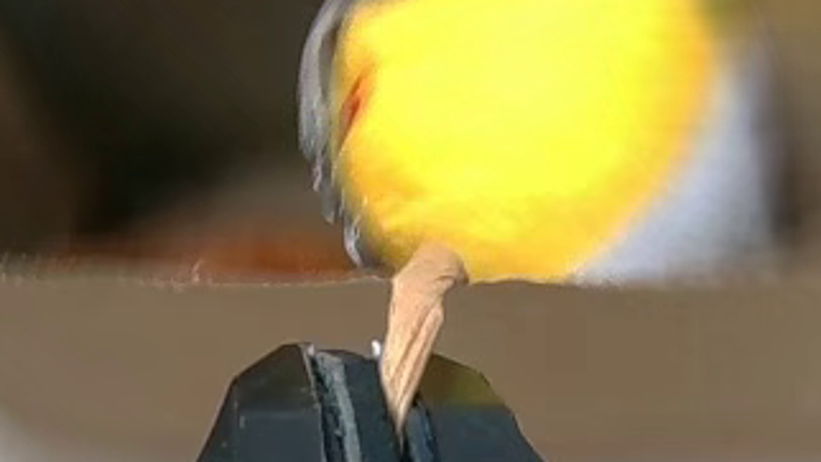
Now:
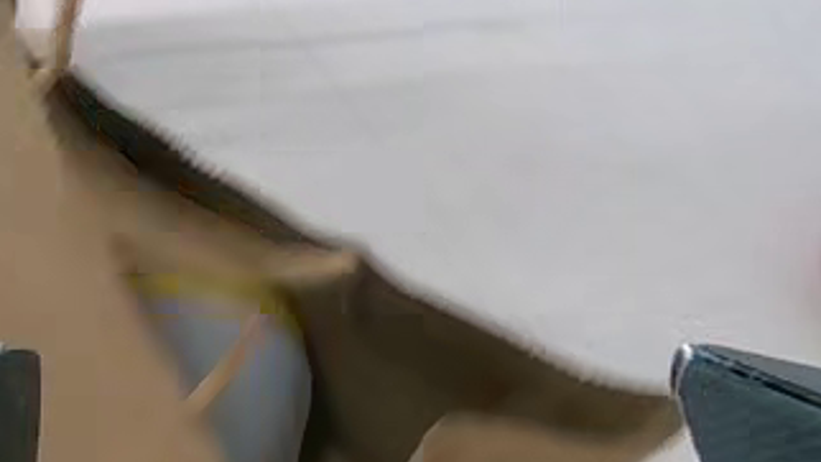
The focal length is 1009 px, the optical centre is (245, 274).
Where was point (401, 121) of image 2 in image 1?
hidden
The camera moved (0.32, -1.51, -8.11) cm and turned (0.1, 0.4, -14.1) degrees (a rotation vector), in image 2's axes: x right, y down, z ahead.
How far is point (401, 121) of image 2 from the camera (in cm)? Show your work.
Same point in image 1: hidden, so can't triangulate
Depth by eye ≈ 46.5 cm
